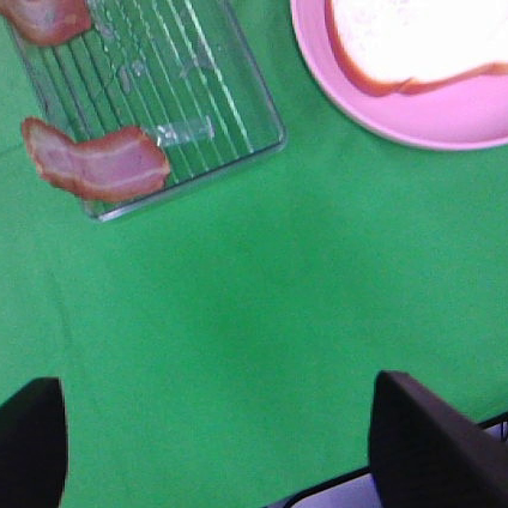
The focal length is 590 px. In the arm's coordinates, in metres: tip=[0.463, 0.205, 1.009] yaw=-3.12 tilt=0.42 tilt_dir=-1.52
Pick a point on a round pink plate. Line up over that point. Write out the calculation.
Round pink plate: pixel (477, 113)
Where the gripper would land: (212, 332)
Error right in the image ≈ 0.177 m
Error up in the image ≈ 0.150 m
Image right, in the arm's axes = (cos(yaw), sin(yaw)) = (cos(-3.12), sin(-3.12)) = (-1.000, -0.022)
Image up, in the arm's axes = (-sin(yaw), cos(yaw)) = (0.022, -1.000)
Move = error right * image right + error up * image up = 0.177 * (-1.000, -0.022) + 0.150 * (0.022, -1.000) = (-0.174, -0.154) m
Goal = tip + move = (0.463, 0.205) + (-0.174, -0.154) = (0.289, 0.051) m
Distance to move = sqrt((-0.174)^2 + (-0.154)^2) = 0.232 m
Lined up before the move (within 0.02 m)? 0.232 >= 0.02, so no
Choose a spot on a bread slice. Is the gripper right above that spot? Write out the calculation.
Bread slice: pixel (411, 47)
Where the gripper would land: (212, 332)
Error right in the image ≈ 0.127 m
Error up in the image ≈ 0.187 m
Image right, in the arm's axes = (cos(yaw), sin(yaw)) = (cos(-3.12), sin(-3.12)) = (-1.000, -0.022)
Image up, in the arm's axes = (-sin(yaw), cos(yaw)) = (0.022, -1.000)
Move = error right * image right + error up * image up = 0.127 * (-1.000, -0.022) + 0.187 * (0.022, -1.000) = (-0.123, -0.190) m
Goal = tip + move = (0.463, 0.205) + (-0.123, -0.190) = (0.340, 0.015) m
Distance to move = sqrt((-0.123)^2 + (-0.190)^2) = 0.226 m
Lined up (within 0.02 m)? 0.226 >= 0.02, so no
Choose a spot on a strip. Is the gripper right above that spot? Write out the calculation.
Strip: pixel (118, 167)
Where the gripper would land: (212, 332)
Error right in the image ≈ -0.066 m
Error up in the image ≈ 0.110 m
Image right, in the arm's axes = (cos(yaw), sin(yaw)) = (cos(-3.12), sin(-3.12)) = (-1.000, -0.022)
Image up, in the arm's axes = (-sin(yaw), cos(yaw)) = (0.022, -1.000)
Move = error right * image right + error up * image up = -0.066 * (-1.000, -0.022) + 0.110 * (0.022, -1.000) = (0.068, -0.109) m
Goal = tip + move = (0.463, 0.205) + (0.068, -0.109) = (0.531, 0.096) m
Distance to move = sqrt(0.068^2 + (-0.109)^2) = 0.128 m
Lined up (within 0.02 m)? 0.128 >= 0.02, so no
